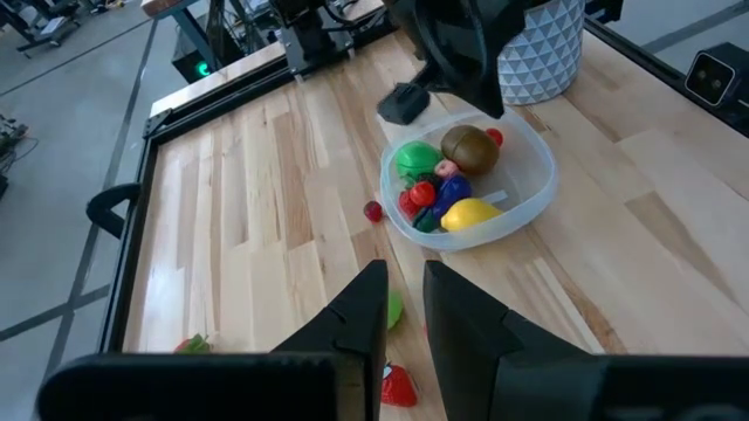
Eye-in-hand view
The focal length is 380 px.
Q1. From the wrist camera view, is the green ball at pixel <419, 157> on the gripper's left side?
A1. No.

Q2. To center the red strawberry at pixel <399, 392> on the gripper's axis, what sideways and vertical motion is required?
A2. 0.008 meters to the right; 0.188 meters down.

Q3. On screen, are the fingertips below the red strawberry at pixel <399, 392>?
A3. No.

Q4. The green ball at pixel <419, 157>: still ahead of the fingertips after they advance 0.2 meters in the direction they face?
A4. Yes.

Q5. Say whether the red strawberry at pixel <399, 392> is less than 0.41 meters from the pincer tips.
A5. Yes.

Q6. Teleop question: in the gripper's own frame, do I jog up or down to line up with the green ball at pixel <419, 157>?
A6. Down.

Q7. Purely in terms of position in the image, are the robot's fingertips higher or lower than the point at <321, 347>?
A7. Higher.

